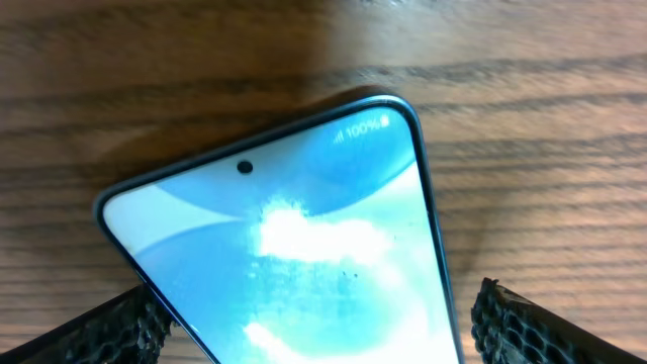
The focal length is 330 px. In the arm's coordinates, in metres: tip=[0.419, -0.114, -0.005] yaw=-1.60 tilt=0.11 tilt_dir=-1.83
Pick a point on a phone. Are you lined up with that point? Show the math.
Phone: pixel (294, 254)
Spot straight below the gripper: (321, 299)
Offset right in the picture ≈ -0.007 m
Offset up in the picture ≈ 0.019 m
Picture right, in the arm's axes = (cos(yaw), sin(yaw)) = (cos(-1.60), sin(-1.60)) = (-0.029, -1.000)
Picture up, in the arm's axes = (-sin(yaw), cos(yaw)) = (1.000, -0.029)
Move = offset right × picture right + offset up × picture up = -0.007 × (-0.029, -1.000) + 0.019 × (1.000, -0.029) = (0.019, 0.006) m
Target = tip + move = (0.419, -0.114) + (0.019, 0.006) = (0.438, -0.108) m
Length of the move = √(0.019² + 0.006²) = 0.01992 m
Lined up (within 0.02 m)? 0.01992 < 0.02, so yes
